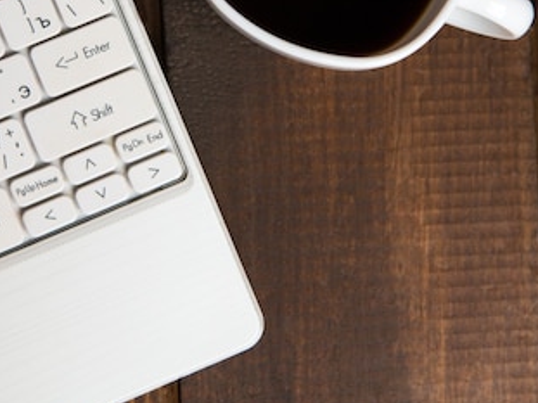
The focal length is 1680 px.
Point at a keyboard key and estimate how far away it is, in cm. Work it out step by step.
Location: (90, 115)
Endpoints: (32, 137), (149, 90)
Size in the image = sqrt((149 - 32)^2 + (137 - 90)^2) = 126 px
Physical size: about 3.4 cm
Distance from the camera = focal length * physical size / size in the image = 1680 * 3.4 / 126 = 45.3 cm
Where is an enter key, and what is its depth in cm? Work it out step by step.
Location: (83, 56)
Endpoints: (38, 73), (127, 38)
Size in the image = sqrt((127 - 38)^2 + (73 - 38)^2) = 96 px
Physical size: about 2.5 cm
Distance from the camera = focal length * physical size / size in the image = 1680 * 2.5 / 96 = 43.8 cm
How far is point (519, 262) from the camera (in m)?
0.503
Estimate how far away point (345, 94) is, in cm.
50.2
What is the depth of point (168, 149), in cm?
45.5
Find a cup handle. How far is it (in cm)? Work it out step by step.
Location: (492, 9)
Endpoints: (457, 0), (533, 19)
Size in the image = sqrt((533 - 457)^2 + (19 - 0)^2) = 78 px
Physical size: about 2.1 cm
Distance from the camera = focal length * physical size / size in the image = 1680 * 2.1 / 78 = 45.2 cm
